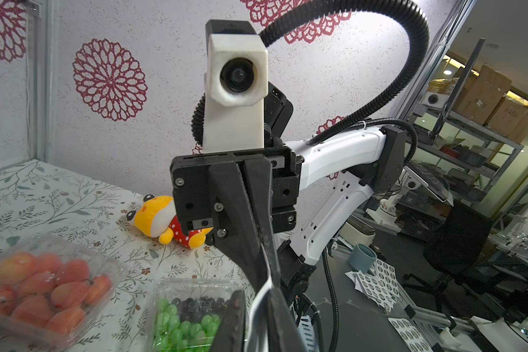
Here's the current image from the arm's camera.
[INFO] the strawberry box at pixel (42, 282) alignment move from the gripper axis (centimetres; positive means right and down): (-32.5, 18.4)
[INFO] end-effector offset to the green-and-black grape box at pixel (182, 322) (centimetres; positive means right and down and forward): (-13.1, 27.4, 15.2)
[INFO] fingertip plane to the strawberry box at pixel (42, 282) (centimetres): 15.3
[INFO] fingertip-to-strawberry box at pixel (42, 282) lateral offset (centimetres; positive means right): -32.5
